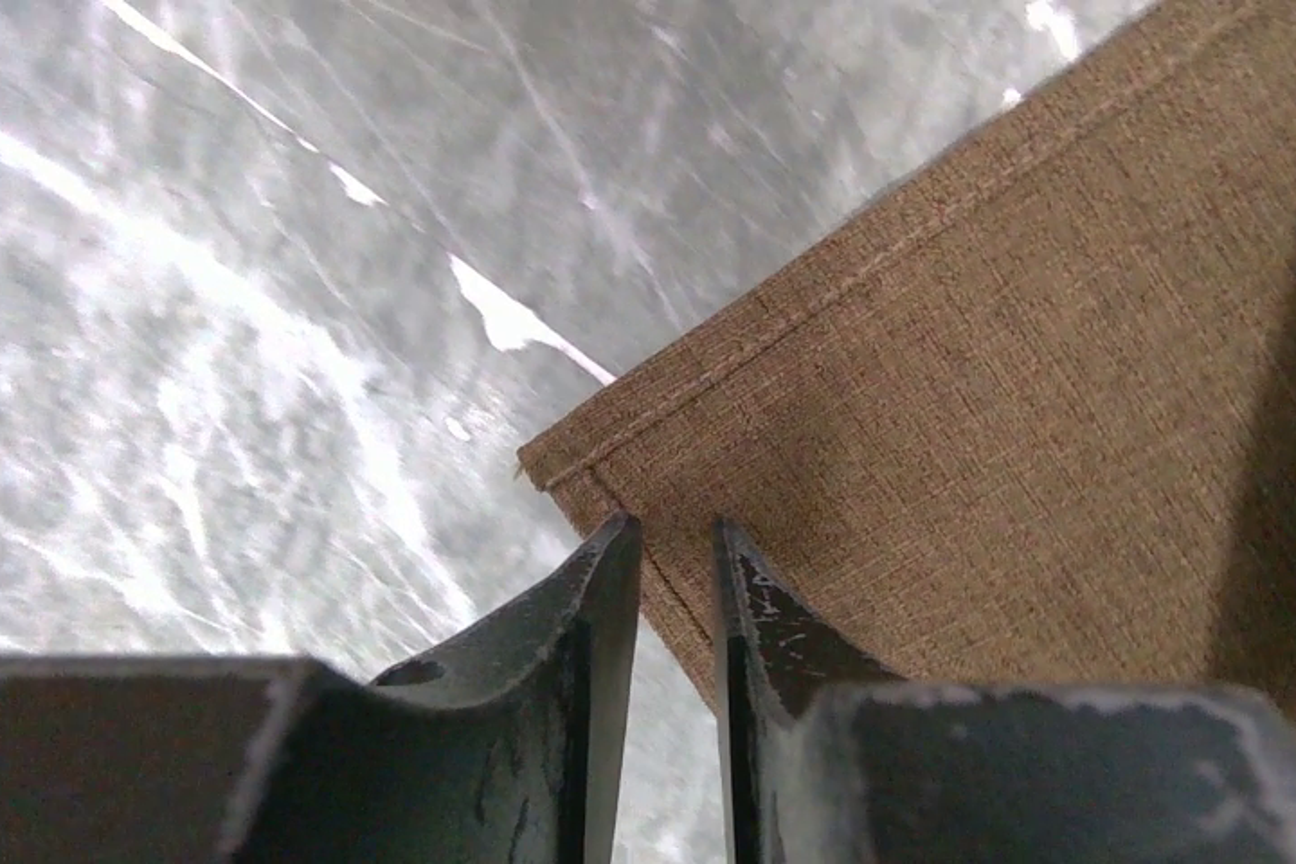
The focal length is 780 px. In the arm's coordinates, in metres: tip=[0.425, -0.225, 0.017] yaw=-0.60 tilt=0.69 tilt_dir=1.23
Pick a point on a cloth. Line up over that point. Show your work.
Cloth: at (1070, 422)
Where the gripper would land: (677, 523)
Error right in the picture ≈ 0.069 m
Error up in the picture ≈ 0.024 m
Picture right, in the arm's axes = (cos(yaw), sin(yaw)) = (cos(-0.60), sin(-0.60)) = (0.825, -0.565)
Picture up, in the arm's axes = (-sin(yaw), cos(yaw)) = (0.565, 0.825)
Move = error right × picture right + error up × picture up = 0.069 × (0.825, -0.565) + 0.024 × (0.565, 0.825) = (0.070, -0.019) m
Target = tip + move = (0.425, -0.225) + (0.070, -0.019) = (0.495, -0.244) m
Length of the move = √(0.070² + (-0.019)²) = 0.073 m
Lined up already (within 0.02 m)? 0.073 ≥ 0.02, so no
